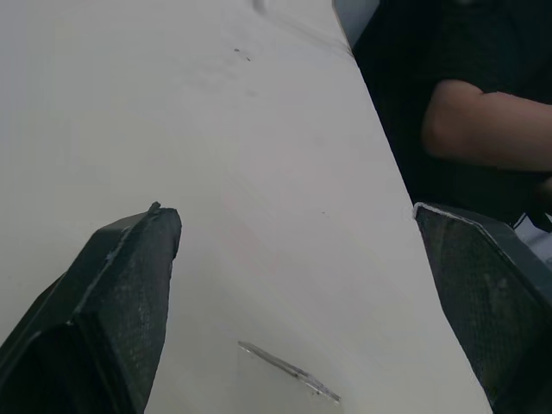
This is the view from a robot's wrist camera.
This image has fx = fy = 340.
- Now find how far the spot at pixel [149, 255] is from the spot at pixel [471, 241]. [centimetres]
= 7.0
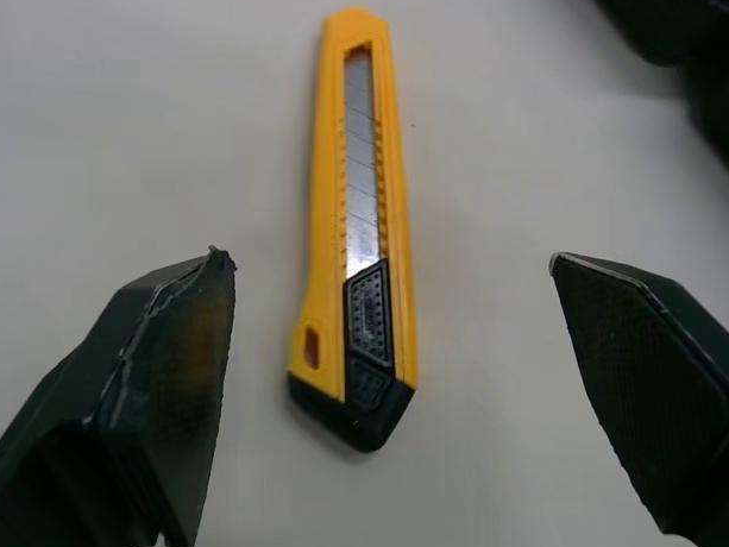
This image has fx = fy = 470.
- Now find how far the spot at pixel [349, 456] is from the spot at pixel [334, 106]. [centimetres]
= 11.4
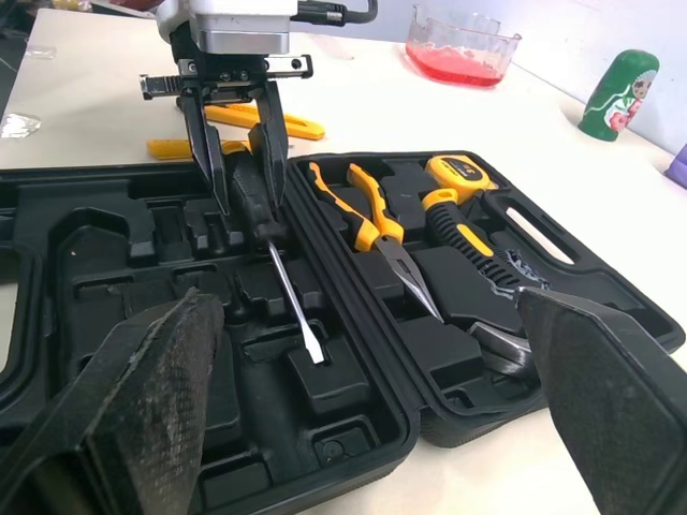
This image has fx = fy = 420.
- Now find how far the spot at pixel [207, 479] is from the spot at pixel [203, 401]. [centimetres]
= 9.8
